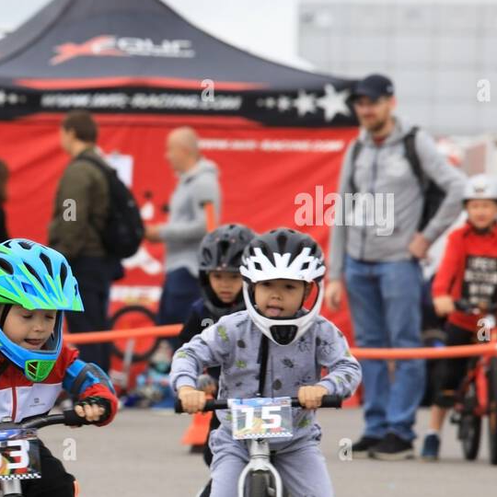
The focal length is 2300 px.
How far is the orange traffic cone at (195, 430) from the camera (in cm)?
1607.8
